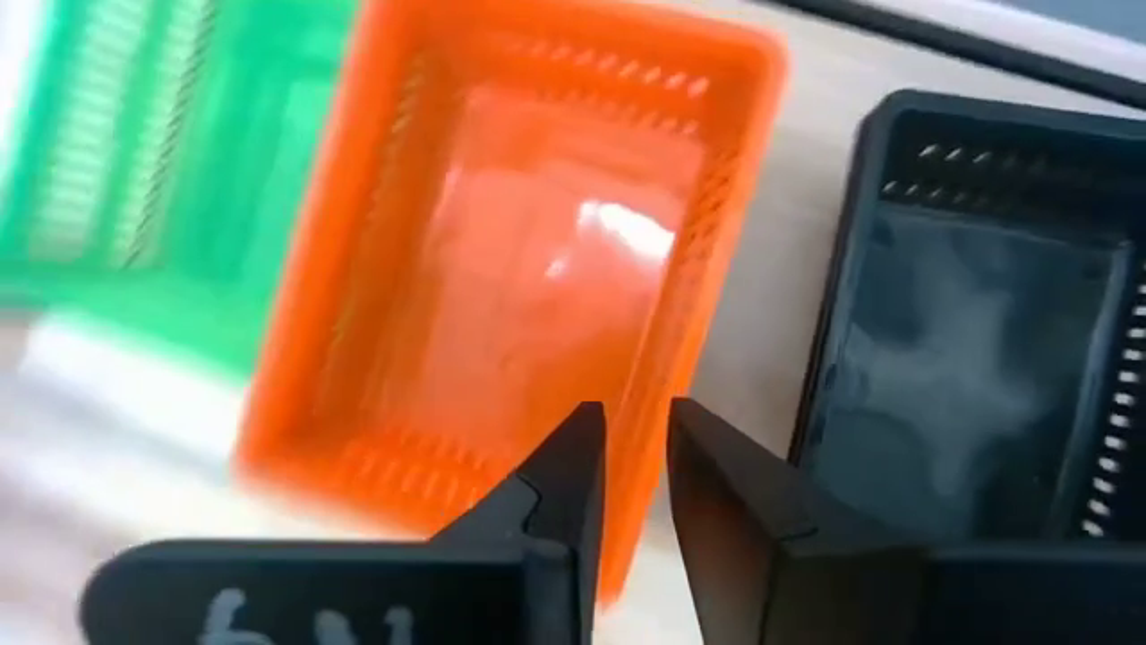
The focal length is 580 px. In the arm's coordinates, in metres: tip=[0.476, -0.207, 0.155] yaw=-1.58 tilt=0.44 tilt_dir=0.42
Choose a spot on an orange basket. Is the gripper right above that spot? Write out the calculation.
Orange basket: pixel (550, 124)
Going straight down, the gripper lands at: (667, 382)
Offset right in the image ~ -0.047 m
Offset up in the image ~ 0.108 m
Image right, in the arm's axes = (cos(yaw), sin(yaw)) = (cos(-1.58), sin(-1.58)) = (-0.009, -1.000)
Image up, in the arm's axes = (-sin(yaw), cos(yaw)) = (1.000, -0.009)
Move = offset right * image right + offset up * image up = -0.047 * (-0.009, -1.000) + 0.108 * (1.000, -0.009) = (0.108, 0.046) m
Goal = tip + move = (0.476, -0.207) + (0.108, 0.046) = (0.584, -0.161) m
Distance to move = sqrt(0.108**2 + 0.046**2) = 0.117 m
Lined up (within 0.02 m)? 0.117 >= 0.02, so no
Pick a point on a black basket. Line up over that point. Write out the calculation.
Black basket: pixel (973, 420)
Going straight down, the gripper lands at: (667, 382)
Offset right in the image ~ 0.118 m
Offset up in the image ~ -0.013 m
Image right, in the arm's axes = (cos(yaw), sin(yaw)) = (cos(-1.58), sin(-1.58)) = (-0.009, -1.000)
Image up, in the arm's axes = (-sin(yaw), cos(yaw)) = (1.000, -0.009)
Move = offset right * image right + offset up * image up = 0.118 * (-0.009, -1.000) + (-0.013) * (1.000, -0.009) = (-0.014, -0.118) m
Goal = tip + move = (0.476, -0.207) + (-0.014, -0.118) = (0.462, -0.325) m
Distance to move = sqrt((-0.014)**2 + (-0.118)**2) = 0.119 m
Already lined up (within 0.02 m)? 0.119 >= 0.02, so no
